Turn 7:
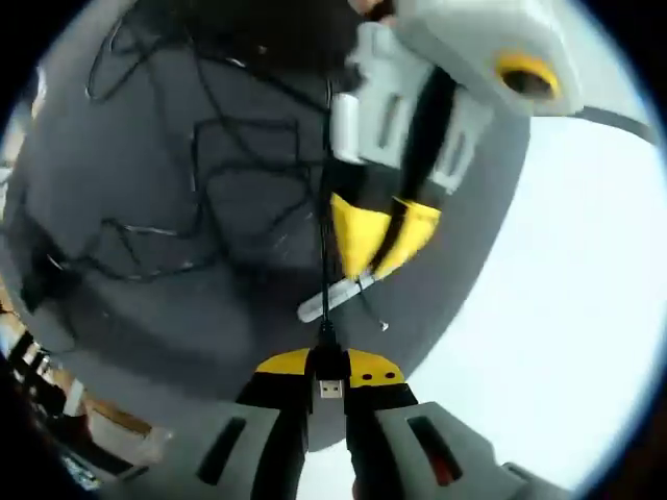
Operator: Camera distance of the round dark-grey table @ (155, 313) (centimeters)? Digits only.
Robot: 14.0
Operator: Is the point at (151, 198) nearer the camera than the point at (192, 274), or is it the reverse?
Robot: point at (151, 198)
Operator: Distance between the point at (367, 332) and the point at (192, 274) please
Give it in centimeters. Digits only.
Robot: 20.3
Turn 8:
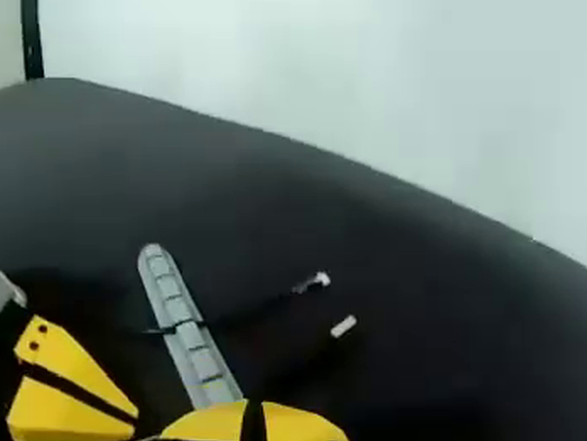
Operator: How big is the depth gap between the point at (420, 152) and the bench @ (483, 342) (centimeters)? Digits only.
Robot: 15.3
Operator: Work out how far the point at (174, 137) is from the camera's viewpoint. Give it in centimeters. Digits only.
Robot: 37.4
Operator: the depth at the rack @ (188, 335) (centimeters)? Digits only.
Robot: 14.8
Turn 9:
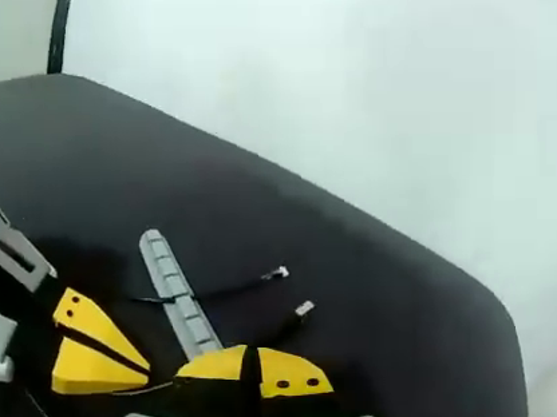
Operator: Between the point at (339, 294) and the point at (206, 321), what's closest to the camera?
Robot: point at (206, 321)
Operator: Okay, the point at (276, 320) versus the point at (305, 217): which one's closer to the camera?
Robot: point at (276, 320)
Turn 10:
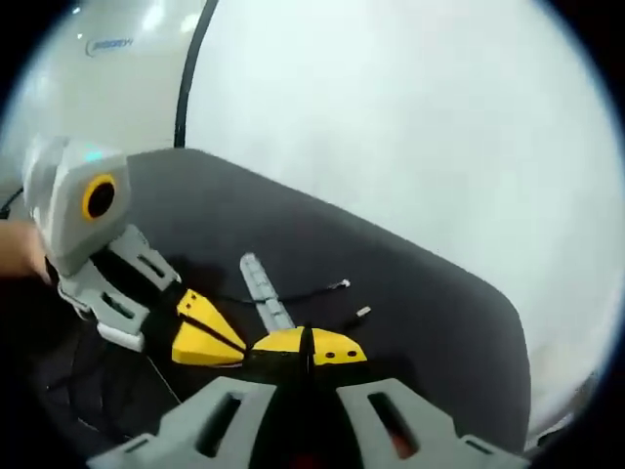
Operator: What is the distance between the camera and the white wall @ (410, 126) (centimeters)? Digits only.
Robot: 28.1
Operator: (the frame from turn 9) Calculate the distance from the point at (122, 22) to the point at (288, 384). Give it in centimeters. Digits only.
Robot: 69.4
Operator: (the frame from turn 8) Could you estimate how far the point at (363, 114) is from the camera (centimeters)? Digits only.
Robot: 35.1
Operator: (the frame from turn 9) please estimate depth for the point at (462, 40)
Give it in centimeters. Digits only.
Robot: 23.7
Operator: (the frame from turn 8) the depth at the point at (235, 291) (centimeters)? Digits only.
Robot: 19.1
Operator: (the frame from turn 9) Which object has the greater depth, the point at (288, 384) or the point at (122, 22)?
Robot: point at (122, 22)
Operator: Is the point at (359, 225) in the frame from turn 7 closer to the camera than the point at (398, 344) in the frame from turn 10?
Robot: Yes
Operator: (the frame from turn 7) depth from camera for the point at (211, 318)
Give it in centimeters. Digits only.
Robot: 16.5
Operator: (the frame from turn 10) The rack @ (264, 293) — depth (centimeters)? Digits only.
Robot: 17.2
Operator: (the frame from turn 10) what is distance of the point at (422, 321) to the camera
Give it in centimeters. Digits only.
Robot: 18.1
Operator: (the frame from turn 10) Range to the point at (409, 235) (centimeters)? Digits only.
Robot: 34.2
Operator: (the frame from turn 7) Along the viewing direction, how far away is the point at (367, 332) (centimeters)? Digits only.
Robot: 25.3
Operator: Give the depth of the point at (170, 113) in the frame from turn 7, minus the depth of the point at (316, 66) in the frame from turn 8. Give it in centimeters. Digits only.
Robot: -24.7
